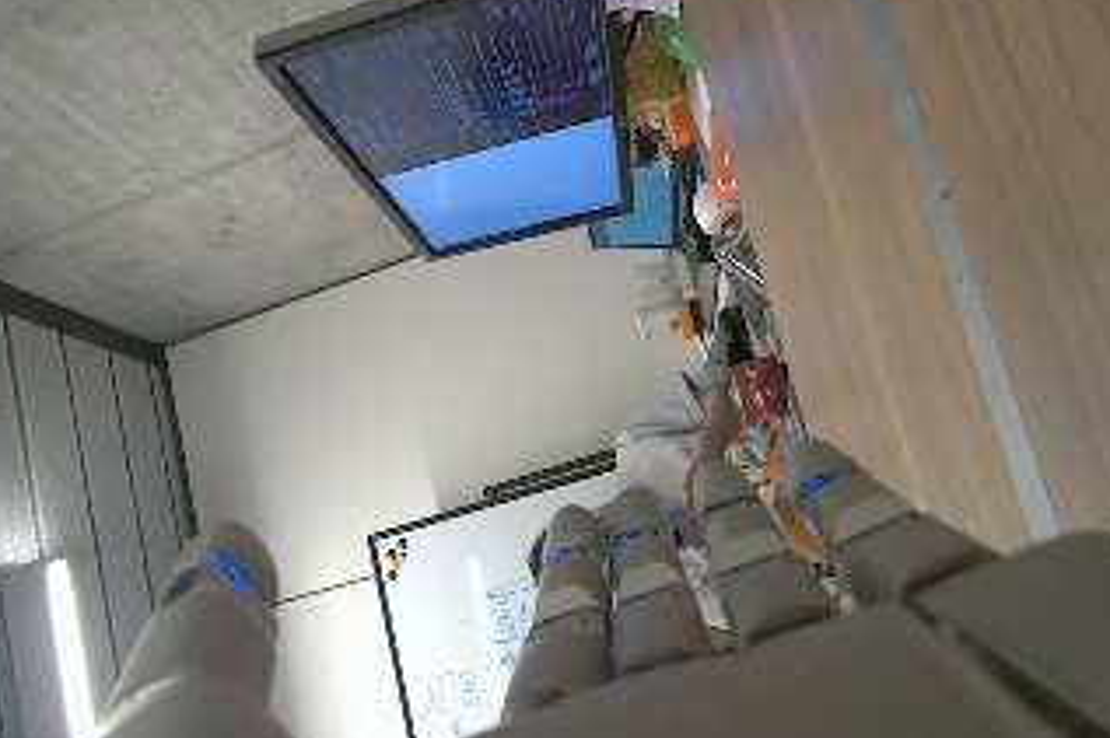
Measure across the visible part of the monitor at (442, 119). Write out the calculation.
Actual size ≈ 36.3 cm
Opposite edges: (335, 149), (622, 70)
Apparent size = √((622 − 335)² + (149 − 70)²) = 298 px
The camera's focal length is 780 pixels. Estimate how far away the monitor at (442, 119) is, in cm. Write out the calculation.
Depth = focal length × actual size / apparent size = 780 × 36.3 / 298 = 95.0 cm
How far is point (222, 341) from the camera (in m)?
2.571
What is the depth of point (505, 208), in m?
1.273
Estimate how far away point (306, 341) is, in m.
2.492
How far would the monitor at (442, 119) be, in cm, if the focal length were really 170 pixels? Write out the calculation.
Depth = focal length × actual size / apparent size = 170 × 36.3 / 298 = 20.7 cm
